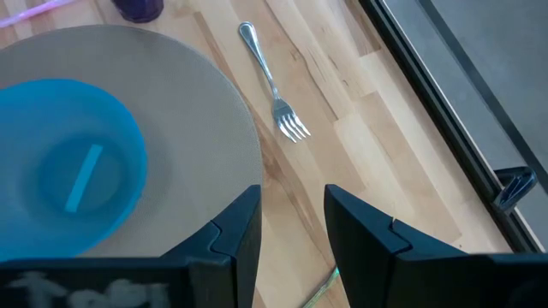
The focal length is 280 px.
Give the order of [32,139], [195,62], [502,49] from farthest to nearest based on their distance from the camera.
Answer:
[502,49], [195,62], [32,139]

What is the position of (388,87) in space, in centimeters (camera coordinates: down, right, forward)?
(-9.1, 16.6, 39.5)

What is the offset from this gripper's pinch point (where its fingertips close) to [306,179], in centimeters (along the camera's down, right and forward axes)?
(1.6, 3.2, 23.9)

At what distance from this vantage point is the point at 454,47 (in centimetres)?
152.3

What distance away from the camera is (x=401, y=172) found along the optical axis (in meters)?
0.368

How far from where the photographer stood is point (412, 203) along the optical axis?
0.359m

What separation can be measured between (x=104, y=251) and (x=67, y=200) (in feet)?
0.225

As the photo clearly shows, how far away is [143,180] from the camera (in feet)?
0.858

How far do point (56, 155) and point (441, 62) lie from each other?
1722 millimetres

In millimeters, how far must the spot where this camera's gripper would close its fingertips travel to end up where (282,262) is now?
238

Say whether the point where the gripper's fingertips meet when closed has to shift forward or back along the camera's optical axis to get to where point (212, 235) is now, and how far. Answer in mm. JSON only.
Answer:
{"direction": "back", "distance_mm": 43}

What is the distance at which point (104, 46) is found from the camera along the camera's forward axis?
0.352m

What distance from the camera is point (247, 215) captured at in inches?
3.07

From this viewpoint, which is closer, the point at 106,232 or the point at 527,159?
the point at 106,232

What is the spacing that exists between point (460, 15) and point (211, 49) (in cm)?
179.1

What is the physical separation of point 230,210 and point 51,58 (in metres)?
0.387

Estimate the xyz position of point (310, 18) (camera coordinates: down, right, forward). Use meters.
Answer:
(-0.195, 0.057, 0.405)

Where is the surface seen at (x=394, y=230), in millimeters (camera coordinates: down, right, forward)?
(19, 30, 68)

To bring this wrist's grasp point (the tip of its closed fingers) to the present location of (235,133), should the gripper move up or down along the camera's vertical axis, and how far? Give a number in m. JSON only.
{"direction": "up", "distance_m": 0.042}

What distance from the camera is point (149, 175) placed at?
324 mm

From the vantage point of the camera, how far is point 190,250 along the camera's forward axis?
6.0cm

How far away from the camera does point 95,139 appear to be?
31.9 centimetres

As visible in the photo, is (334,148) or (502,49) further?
(502,49)

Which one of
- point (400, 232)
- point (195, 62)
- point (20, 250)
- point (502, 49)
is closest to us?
point (400, 232)

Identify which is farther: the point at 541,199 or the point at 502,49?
the point at 502,49

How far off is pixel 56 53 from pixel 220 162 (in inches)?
9.66

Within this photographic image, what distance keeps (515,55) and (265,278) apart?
2004 millimetres
